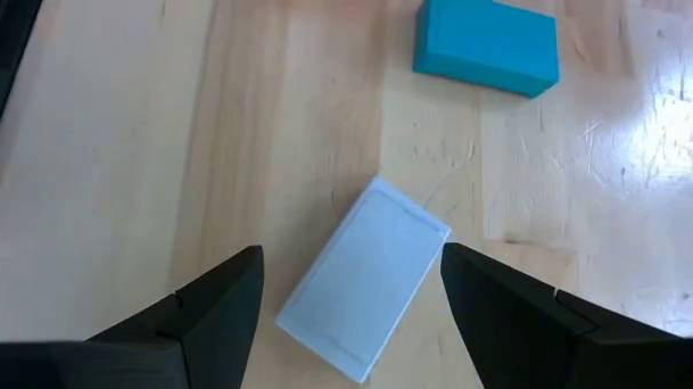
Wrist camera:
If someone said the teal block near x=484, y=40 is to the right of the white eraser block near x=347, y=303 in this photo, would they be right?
Yes.
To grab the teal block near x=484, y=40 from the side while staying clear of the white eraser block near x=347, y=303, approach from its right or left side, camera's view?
Right.
